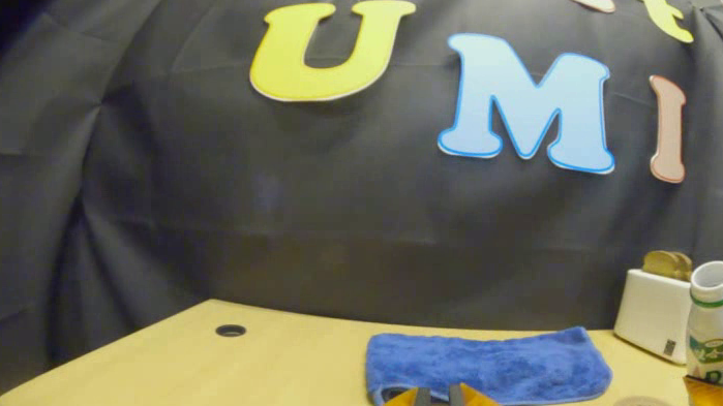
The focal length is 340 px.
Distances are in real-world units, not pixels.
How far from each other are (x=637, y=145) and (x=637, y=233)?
244mm

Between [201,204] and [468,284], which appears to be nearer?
[468,284]

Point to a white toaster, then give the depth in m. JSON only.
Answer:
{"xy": [652, 314], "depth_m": 0.405}

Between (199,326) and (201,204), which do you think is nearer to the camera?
(199,326)

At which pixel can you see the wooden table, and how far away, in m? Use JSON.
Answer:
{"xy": [184, 404], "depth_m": 0.279}

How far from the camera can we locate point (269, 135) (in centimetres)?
69.3

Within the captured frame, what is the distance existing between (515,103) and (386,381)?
642mm

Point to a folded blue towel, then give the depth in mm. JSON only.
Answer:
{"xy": [489, 365], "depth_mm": 381}

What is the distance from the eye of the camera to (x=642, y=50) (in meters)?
0.556

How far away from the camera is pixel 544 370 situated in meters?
0.346

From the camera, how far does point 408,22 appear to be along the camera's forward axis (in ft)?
2.258

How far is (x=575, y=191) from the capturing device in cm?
58.2

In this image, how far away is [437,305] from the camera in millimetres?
630

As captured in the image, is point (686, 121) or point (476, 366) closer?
point (476, 366)

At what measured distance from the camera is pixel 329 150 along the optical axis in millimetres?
683

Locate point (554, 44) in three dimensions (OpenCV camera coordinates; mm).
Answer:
(434, -465, 614)

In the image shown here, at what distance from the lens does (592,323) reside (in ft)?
1.823

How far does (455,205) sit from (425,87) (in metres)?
0.298

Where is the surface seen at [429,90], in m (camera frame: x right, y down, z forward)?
(0.134, -0.279, 0.659)

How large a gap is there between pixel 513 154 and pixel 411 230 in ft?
0.914
